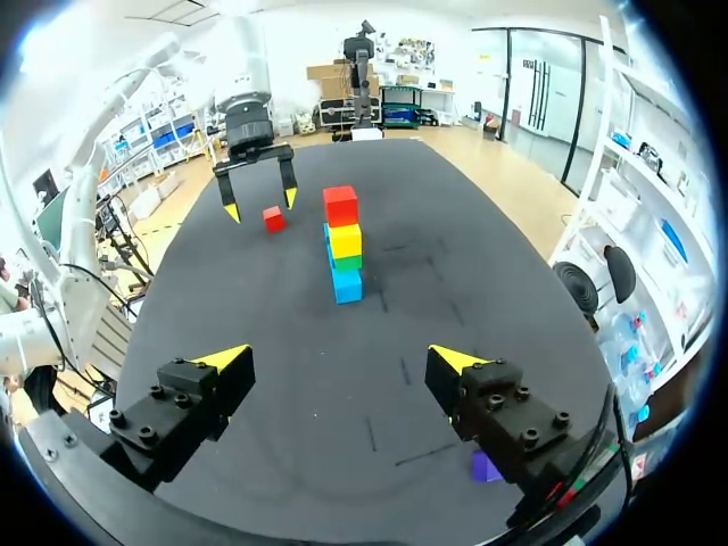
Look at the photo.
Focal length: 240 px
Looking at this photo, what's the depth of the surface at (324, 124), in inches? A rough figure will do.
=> 126 in
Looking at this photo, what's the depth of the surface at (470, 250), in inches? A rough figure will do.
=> 13 in
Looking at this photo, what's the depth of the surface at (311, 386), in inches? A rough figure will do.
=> 8 in
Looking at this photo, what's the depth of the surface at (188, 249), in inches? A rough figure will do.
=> 15 in
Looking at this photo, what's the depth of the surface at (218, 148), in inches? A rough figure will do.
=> 129 in
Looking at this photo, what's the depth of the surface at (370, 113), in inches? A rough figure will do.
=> 86 in
